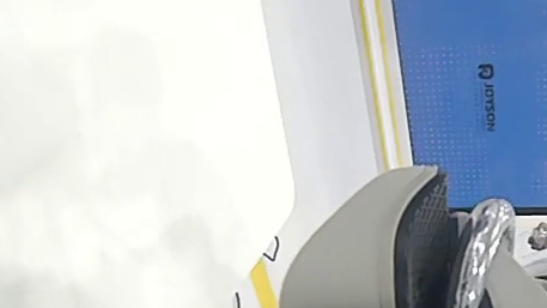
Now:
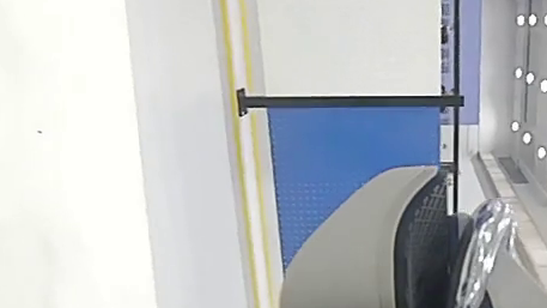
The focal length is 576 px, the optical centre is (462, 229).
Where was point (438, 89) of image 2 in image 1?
out of view
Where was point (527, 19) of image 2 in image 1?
out of view
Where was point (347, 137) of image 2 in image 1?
out of view
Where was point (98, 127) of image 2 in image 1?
out of view
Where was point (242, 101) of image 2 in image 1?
out of view
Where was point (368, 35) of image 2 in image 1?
out of view
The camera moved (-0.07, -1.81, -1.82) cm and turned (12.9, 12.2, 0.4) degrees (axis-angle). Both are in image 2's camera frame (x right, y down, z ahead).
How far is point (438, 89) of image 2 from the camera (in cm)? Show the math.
Same point in image 1: out of view, so can't triangulate
Depth by eye ≈ 304.7 cm
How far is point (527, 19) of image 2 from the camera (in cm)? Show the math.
Same point in image 1: out of view, so can't triangulate
Depth by eye ≈ 1337.6 cm
